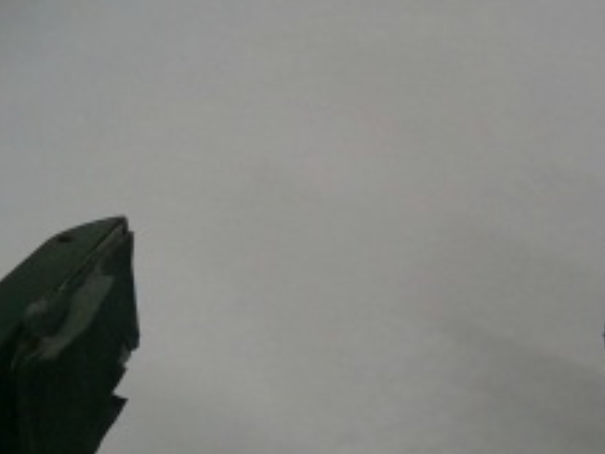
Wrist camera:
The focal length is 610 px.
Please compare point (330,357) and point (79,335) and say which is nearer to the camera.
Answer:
point (79,335)
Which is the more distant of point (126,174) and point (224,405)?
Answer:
point (126,174)
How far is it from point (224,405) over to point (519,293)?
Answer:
3.3 inches
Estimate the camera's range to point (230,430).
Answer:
6.4 inches
